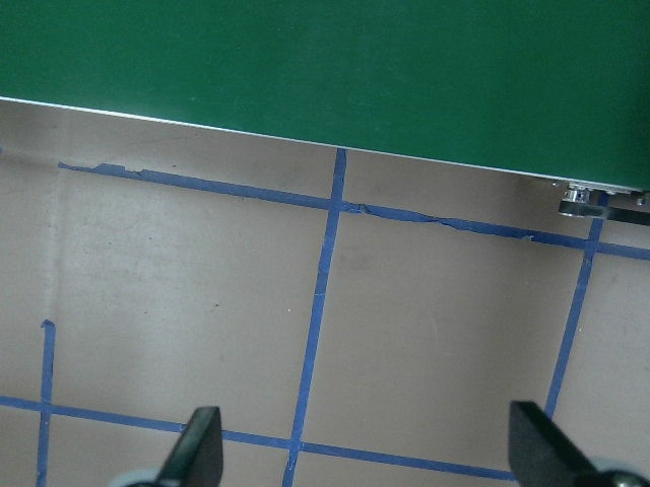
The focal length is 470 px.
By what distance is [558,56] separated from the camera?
0.34 m

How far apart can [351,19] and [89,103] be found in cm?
19.9

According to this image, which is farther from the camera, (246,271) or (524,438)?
(246,271)

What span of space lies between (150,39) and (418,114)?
20.0 centimetres

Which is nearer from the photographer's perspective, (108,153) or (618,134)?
(618,134)

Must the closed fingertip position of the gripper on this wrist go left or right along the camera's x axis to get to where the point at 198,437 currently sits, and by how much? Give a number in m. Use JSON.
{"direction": "left", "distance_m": 0.046}

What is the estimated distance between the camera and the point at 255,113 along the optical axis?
345mm

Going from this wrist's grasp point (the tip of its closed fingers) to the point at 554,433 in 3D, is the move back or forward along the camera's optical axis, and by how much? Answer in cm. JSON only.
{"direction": "back", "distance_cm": 3.9}

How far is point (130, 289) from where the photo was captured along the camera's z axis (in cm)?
44.2

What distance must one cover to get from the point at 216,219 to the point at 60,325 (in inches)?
7.22

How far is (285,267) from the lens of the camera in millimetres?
438

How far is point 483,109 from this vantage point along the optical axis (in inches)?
13.59

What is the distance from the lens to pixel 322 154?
0.42 metres

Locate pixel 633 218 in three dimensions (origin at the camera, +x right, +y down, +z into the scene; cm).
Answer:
(24.2, -2.0, 37.2)

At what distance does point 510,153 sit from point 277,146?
0.637 feet

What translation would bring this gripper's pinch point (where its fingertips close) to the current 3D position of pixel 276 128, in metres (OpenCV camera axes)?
(-0.049, -0.142, 0.186)

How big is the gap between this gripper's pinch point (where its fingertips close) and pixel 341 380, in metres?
0.31

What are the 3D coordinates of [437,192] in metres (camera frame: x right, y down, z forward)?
(0.099, -0.046, 0.426)

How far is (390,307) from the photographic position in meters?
0.44

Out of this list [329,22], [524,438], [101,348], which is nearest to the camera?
[524,438]

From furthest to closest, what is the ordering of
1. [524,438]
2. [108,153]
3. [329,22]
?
[108,153], [329,22], [524,438]

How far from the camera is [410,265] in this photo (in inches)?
17.23

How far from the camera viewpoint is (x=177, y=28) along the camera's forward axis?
33.7 centimetres

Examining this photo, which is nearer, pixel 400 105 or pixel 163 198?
pixel 400 105

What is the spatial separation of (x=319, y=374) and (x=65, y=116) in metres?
0.33

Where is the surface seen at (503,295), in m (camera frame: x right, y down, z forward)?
(0.165, 0.049, 0.442)

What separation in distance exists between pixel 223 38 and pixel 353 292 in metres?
0.24
